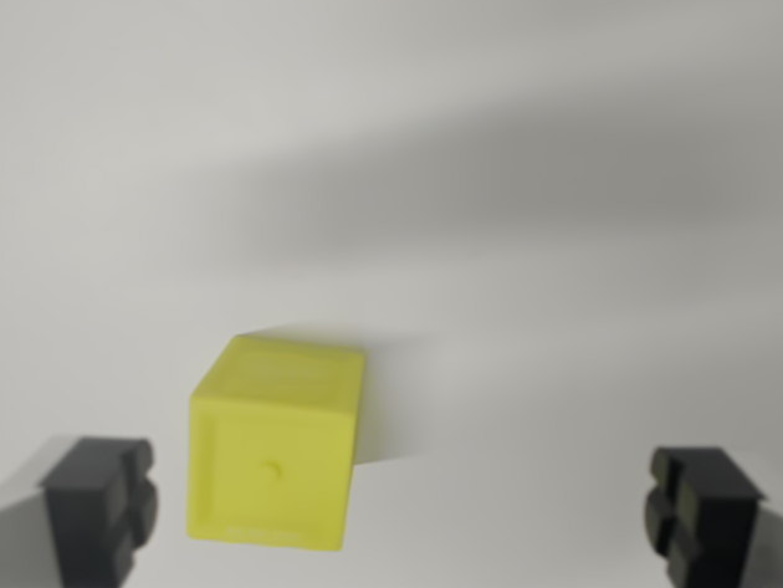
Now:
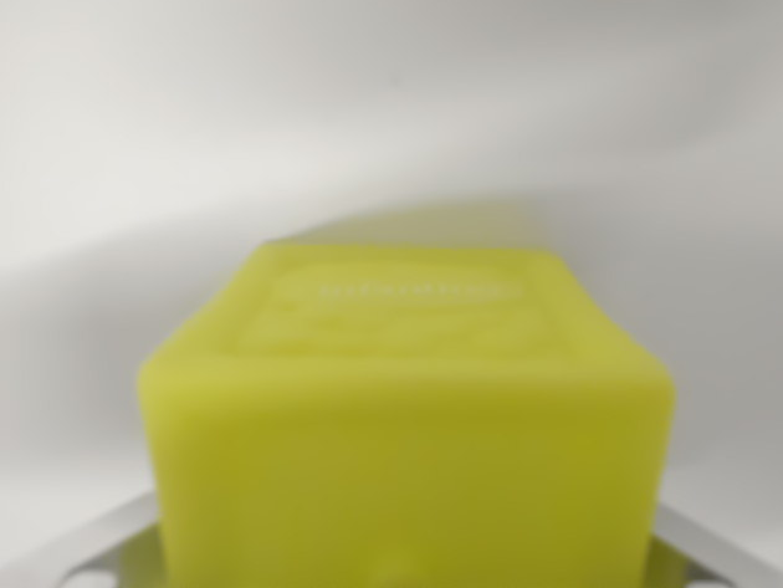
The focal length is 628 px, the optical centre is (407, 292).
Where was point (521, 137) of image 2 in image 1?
[349, 306]
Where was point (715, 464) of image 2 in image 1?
[433, 456]
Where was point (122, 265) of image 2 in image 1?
[168, 342]
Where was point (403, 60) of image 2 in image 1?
[300, 271]
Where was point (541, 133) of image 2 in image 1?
[357, 306]
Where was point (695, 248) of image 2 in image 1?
[423, 359]
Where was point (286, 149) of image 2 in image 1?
[247, 301]
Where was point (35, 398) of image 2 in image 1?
[119, 397]
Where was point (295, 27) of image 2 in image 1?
[255, 255]
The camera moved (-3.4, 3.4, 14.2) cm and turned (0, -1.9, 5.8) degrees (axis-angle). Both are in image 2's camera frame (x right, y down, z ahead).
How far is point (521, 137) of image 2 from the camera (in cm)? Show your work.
Match in image 1: (349, 306)
Lens distortion: small
With the camera's turn undone = (349, 306) rotated by (0, 1.9, -5.8) degrees = (372, 311)
Disparity in y = 311 − 137 = 174 px
Pixels from centre = 311 − 292 = 19 px
Depth = (focal length × move down − pixels from centre × move ahead) / disparity = (628 × 3.4 − 19 × 14.2) / 174 = (2135.2 − 269.8) / 174 = 1865.4 / 174 = 10.7 cm
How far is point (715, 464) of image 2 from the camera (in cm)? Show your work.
Match in image 1: (433, 456)
Lens distortion: small
With the camera's turn undone = (433, 456) rotated by (0, 1.9, -5.8) degrees = (470, 452)
Disparity in x = 470 − 715 = -245 px
Pixels from centre = 470 − 407 = 63 px
Depth = (focal length × move right − pixels from centre × move ahead) / disparity = (628 × (-3.4) − 63 × 14.2) / (-245) = (-2135.2 − 894.6) / (-245) = -3029.8 / (-245) = 12.4 cm
